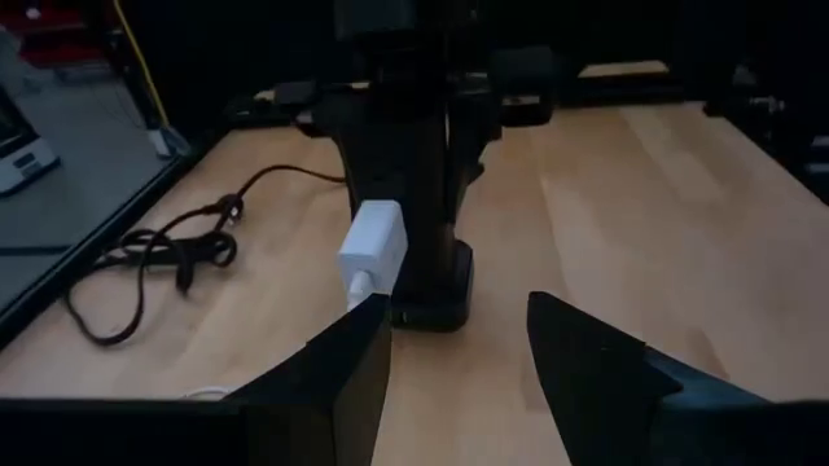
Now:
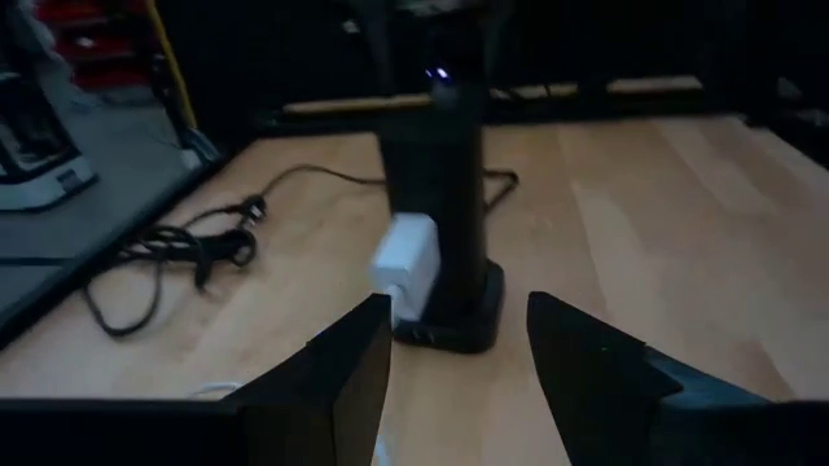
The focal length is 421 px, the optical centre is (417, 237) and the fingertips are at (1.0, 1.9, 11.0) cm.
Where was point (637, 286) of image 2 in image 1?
[600, 275]
